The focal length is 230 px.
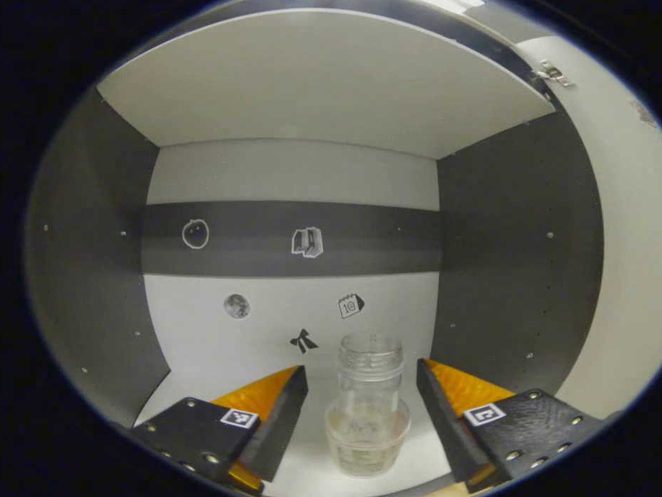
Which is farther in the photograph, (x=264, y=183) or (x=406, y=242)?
(x=406, y=242)

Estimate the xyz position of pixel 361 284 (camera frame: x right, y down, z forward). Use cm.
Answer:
(4.5, 6.2, 33.5)

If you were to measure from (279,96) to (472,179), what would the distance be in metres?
0.300

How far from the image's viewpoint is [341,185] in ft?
1.066

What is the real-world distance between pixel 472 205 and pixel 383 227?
0.147 meters

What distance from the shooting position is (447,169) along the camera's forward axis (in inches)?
13.36

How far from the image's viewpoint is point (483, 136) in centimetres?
23.8

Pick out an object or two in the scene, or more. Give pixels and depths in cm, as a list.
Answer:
- bow (303, 340): 32.0 cm

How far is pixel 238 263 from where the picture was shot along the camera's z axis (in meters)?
0.300

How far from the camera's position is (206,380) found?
0.287 m

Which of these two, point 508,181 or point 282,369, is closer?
point 508,181

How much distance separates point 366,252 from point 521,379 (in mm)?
314

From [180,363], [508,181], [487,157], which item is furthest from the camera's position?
[180,363]

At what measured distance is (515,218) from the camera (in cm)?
21.0

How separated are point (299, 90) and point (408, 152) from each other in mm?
231

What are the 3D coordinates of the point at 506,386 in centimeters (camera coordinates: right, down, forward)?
(23.2, 21.6, 17.9)

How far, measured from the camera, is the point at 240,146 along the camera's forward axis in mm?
295

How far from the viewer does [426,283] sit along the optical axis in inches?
14.10
